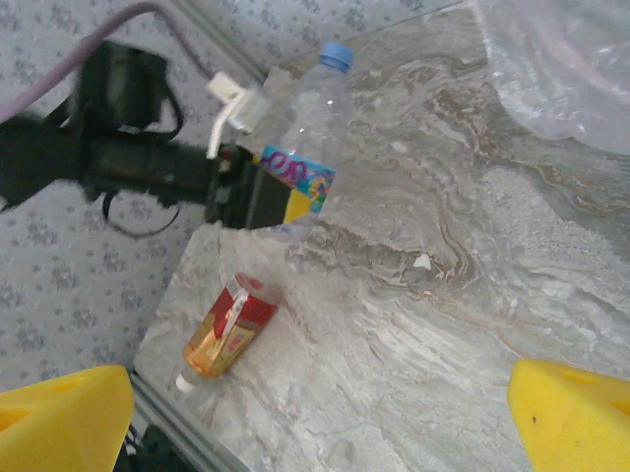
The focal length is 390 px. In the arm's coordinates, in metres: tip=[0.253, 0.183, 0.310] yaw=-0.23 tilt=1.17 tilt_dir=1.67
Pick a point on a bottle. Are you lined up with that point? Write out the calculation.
Bottle: at (302, 151)
Spot straight below the gripper: (565, 461)
Gap right in the image: about -0.105 m
Gap up in the image: about 0.252 m
Image right, in the arm's axes = (cos(yaw), sin(yaw)) = (cos(-0.23), sin(-0.23)) = (0.974, -0.228)
Image up, in the arm's axes = (-sin(yaw), cos(yaw)) = (0.228, 0.974)
Move = gap right * image right + gap up * image up = -0.105 * (0.974, -0.228) + 0.252 * (0.228, 0.974) = (-0.045, 0.269) m
Target = tip + move = (0.253, 0.183) + (-0.045, 0.269) = (0.208, 0.452) m
Length of the move = sqrt((-0.045)^2 + 0.269^2) = 0.273 m
Lined up (within 0.02 m)? 0.273 >= 0.02, so no
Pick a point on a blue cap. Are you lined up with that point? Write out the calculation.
Blue cap: at (338, 56)
Spot straight below the gripper: (565, 461)
Gap right in the image: about -0.044 m
Gap up in the image: about 0.324 m
Image right, in the arm's axes = (cos(yaw), sin(yaw)) = (cos(-0.23), sin(-0.23)) = (0.974, -0.228)
Image up, in the arm's axes = (-sin(yaw), cos(yaw)) = (0.228, 0.974)
Move = gap right * image right + gap up * image up = -0.044 * (0.974, -0.228) + 0.324 * (0.228, 0.974) = (0.031, 0.326) m
Target = tip + move = (0.253, 0.183) + (0.031, 0.326) = (0.284, 0.509) m
Length of the move = sqrt(0.031^2 + 0.326^2) = 0.327 m
Lined up (within 0.02 m)? 0.327 >= 0.02, so no
